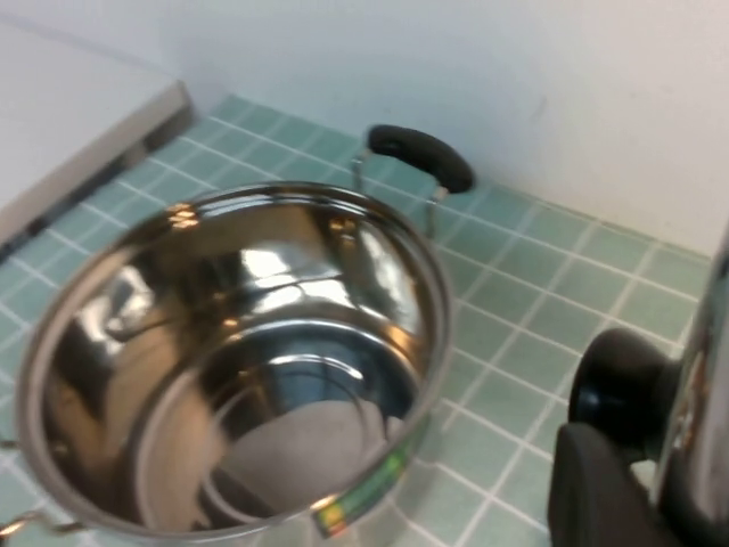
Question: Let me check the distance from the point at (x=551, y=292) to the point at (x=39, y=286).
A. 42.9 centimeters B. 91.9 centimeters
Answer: A

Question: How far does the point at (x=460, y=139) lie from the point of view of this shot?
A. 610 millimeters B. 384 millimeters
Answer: A

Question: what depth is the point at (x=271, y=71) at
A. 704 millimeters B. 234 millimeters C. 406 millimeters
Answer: A

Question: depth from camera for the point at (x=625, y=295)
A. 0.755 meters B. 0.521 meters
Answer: B

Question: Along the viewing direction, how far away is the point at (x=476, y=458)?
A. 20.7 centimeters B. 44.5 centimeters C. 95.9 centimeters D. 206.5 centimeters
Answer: B

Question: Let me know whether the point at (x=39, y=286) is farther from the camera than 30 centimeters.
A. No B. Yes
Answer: B

